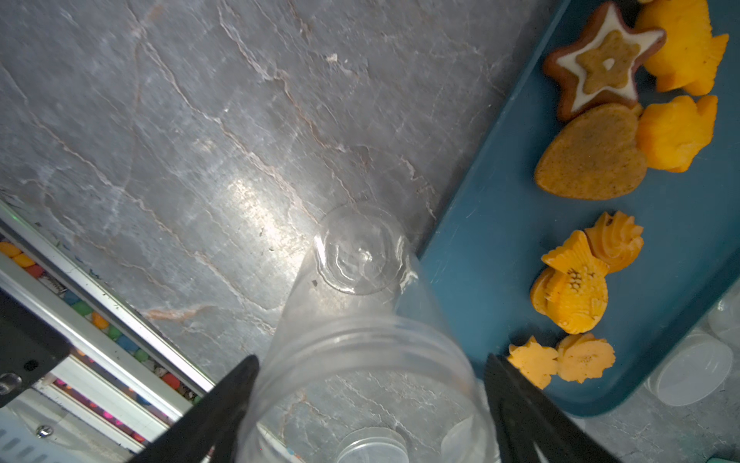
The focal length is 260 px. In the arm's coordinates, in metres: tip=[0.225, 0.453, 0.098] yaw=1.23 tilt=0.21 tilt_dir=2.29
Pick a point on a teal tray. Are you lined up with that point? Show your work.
Teal tray: pixel (505, 222)
Going straight down, the gripper lands at: (360, 268)
Error right in the image: about 0.096 m
Error up in the image: about 0.030 m
Image right, in the arm's axes = (cos(yaw), sin(yaw)) = (cos(1.23), sin(1.23)) = (0.334, 0.942)
Image up, in the arm's axes = (-sin(yaw), cos(yaw)) = (-0.942, 0.334)
Move = error right * image right + error up * image up = 0.096 * (0.334, 0.942) + 0.030 * (-0.942, 0.334) = (0.004, 0.100) m
Target = tip + move = (0.225, 0.453) + (0.004, 0.100) = (0.229, 0.553) m
Distance to move = sqrt(0.004^2 + 0.100^2) = 0.100 m
Lined up (within 0.02 m)? 0.100 >= 0.02, so no
